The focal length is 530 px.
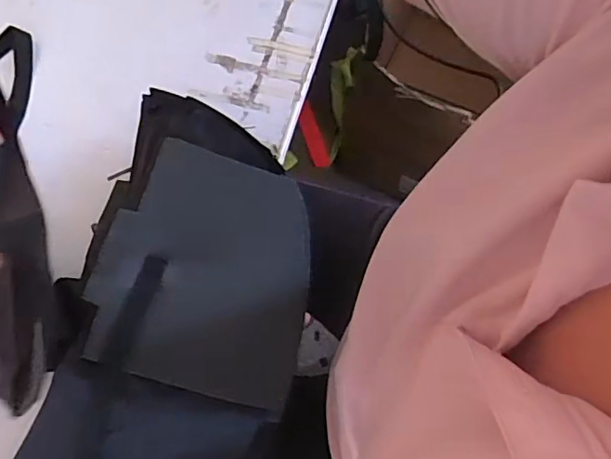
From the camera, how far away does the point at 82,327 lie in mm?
477

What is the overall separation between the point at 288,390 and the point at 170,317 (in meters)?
0.128

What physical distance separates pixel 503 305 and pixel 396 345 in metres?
0.097

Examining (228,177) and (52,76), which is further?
(52,76)

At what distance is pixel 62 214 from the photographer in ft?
1.858

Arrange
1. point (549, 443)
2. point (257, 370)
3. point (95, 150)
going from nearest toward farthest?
1. point (549, 443)
2. point (257, 370)
3. point (95, 150)

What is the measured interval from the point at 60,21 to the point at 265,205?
1.221ft

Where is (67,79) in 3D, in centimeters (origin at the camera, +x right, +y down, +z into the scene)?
(-28.4, -17.9, 63.1)

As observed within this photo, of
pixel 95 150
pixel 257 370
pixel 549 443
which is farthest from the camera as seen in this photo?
pixel 95 150

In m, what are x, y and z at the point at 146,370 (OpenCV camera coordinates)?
(-0.142, 0.126, 0.473)

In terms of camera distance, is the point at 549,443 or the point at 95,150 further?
the point at 95,150

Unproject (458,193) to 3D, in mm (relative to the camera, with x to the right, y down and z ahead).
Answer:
(82, -19, 284)

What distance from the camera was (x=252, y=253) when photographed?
1.681 ft

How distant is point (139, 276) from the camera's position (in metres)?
0.491

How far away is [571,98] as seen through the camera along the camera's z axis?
9.15 inches

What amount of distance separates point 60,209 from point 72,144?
78mm

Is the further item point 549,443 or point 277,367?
point 277,367

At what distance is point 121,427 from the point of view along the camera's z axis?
18.47 inches

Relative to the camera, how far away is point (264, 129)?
60.3 centimetres

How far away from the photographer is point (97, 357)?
46.9 cm

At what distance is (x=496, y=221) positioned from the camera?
26.5 cm

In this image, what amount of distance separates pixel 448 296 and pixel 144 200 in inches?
12.57

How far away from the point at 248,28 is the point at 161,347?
392mm
